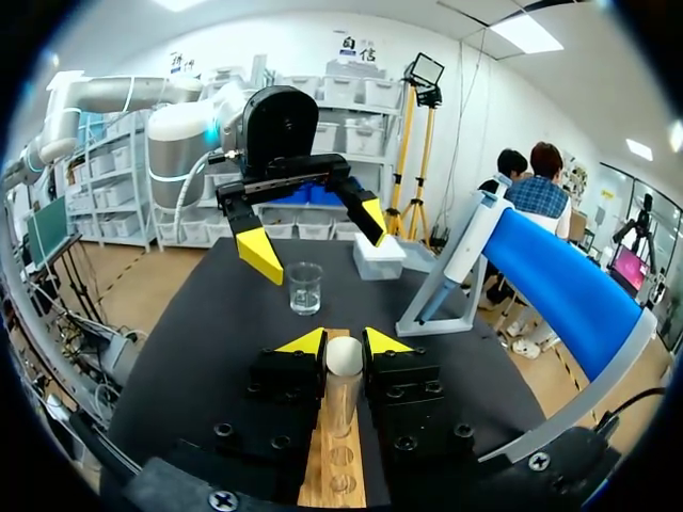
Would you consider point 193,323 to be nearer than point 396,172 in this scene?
Yes

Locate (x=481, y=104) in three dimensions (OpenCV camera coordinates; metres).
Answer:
(1.620, -1.745, 1.904)

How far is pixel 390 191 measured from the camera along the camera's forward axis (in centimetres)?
214.2

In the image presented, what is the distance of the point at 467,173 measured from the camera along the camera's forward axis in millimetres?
2312

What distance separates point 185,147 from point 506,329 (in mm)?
1990

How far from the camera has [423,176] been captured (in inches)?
73.44

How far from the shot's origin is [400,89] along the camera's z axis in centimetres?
140.7

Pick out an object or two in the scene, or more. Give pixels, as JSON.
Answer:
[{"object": "test tube", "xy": [343, 388]}]

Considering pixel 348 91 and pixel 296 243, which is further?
pixel 348 91

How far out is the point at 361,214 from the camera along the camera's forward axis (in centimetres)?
19.6

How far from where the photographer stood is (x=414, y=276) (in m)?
0.561

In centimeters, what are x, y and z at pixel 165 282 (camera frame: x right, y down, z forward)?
(-154.0, 27.4, 145.9)

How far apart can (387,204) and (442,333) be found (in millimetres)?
1752

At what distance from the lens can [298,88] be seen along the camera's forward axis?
1.429 m

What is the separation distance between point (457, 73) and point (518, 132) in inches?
46.74

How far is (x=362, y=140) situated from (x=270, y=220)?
1.128m

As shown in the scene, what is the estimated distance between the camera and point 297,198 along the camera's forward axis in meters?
1.732

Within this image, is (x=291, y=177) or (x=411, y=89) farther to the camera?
(x=411, y=89)
